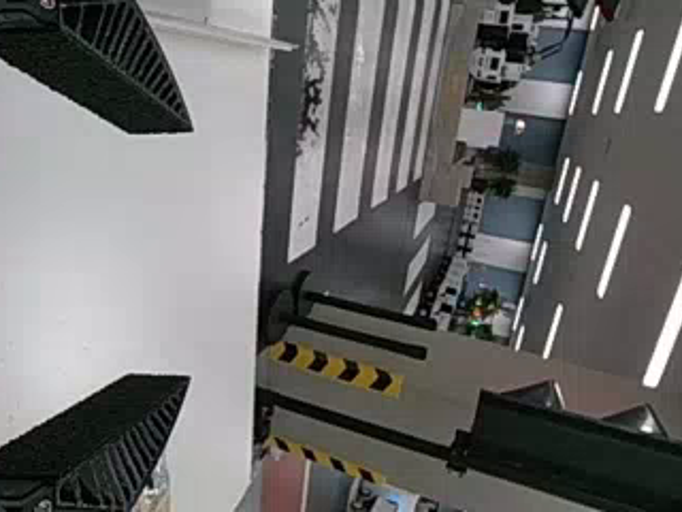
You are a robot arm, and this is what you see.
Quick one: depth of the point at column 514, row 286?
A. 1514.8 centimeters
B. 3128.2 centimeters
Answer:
A. 1514.8 centimeters
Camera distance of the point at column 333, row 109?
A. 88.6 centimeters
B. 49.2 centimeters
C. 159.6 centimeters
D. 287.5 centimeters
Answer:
D. 287.5 centimeters
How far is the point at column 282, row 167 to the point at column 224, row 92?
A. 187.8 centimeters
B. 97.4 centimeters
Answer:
A. 187.8 centimeters
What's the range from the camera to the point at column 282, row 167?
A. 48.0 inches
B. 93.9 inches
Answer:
B. 93.9 inches
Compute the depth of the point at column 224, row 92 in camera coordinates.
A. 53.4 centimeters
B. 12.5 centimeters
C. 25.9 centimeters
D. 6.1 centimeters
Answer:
A. 53.4 centimeters
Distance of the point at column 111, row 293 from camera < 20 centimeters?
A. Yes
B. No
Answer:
B. No
